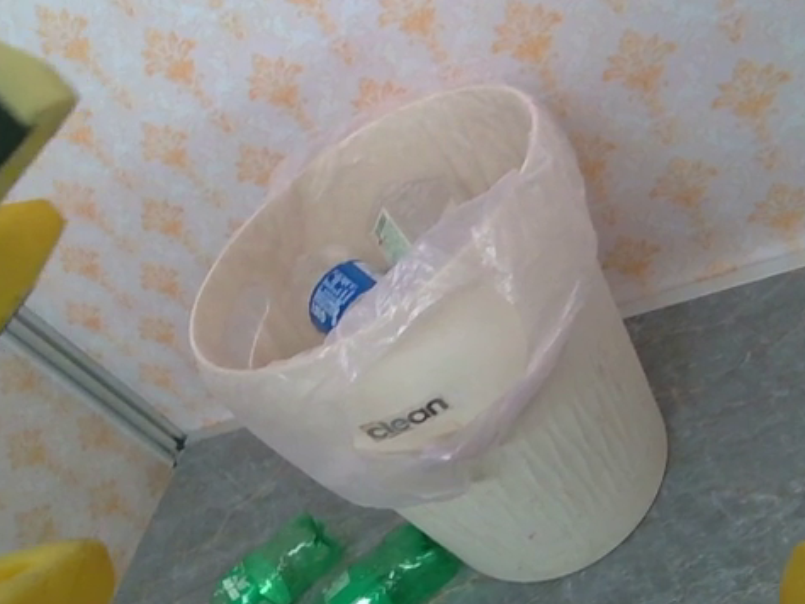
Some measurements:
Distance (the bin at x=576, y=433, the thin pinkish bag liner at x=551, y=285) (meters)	0.138
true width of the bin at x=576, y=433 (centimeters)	24.6
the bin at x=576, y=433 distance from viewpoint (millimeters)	421
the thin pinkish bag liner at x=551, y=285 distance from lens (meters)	0.318
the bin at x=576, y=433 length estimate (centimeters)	36.7
